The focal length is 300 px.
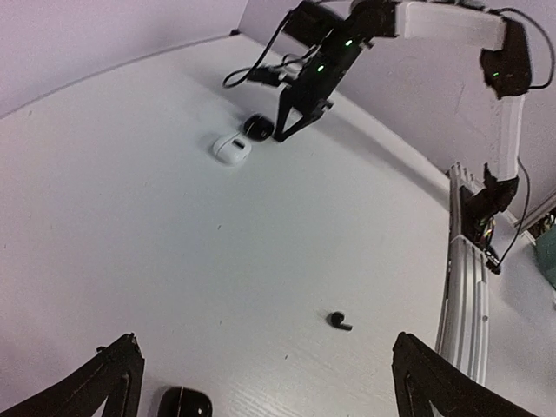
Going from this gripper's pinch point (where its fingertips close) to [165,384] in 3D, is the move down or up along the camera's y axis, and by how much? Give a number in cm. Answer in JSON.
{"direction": "down", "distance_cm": 10.8}

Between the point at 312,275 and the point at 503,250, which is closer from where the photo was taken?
the point at 312,275

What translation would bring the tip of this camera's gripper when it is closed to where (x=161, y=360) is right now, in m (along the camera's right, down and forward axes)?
(-0.098, 0.090, 0.136)

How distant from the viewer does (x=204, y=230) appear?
33.3 cm

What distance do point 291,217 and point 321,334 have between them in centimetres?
15.9

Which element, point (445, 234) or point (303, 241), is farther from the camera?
point (445, 234)

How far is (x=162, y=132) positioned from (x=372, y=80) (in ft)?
1.871

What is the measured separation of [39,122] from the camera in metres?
0.328

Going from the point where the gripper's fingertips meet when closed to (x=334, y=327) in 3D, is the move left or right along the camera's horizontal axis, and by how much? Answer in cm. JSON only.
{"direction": "right", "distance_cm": 7.4}

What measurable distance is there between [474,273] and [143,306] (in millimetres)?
564

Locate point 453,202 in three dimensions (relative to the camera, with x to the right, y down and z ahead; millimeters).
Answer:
(437, -1, 610)

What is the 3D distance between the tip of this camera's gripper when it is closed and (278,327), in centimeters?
21.5

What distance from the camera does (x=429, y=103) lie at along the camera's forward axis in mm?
668

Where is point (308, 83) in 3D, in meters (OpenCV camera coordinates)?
(0.058, -0.176, 0.410)

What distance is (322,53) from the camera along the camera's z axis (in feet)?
1.299

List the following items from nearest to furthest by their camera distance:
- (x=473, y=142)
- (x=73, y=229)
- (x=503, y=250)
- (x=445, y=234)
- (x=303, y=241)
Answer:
(x=73, y=229) < (x=303, y=241) < (x=445, y=234) < (x=503, y=250) < (x=473, y=142)

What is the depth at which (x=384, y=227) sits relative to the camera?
1.498 feet

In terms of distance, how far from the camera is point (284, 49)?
0.763 m

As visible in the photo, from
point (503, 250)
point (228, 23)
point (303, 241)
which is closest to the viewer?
point (303, 241)

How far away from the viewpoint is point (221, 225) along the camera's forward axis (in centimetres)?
34.7

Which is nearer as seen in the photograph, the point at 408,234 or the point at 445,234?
the point at 408,234

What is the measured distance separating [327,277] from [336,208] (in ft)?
0.401

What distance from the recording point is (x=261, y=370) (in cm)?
25.7

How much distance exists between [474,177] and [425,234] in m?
0.402

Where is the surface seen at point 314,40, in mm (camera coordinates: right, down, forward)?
(66, -238, 385)

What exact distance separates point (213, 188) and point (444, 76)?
2.087 feet

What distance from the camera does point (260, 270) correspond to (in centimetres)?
32.8
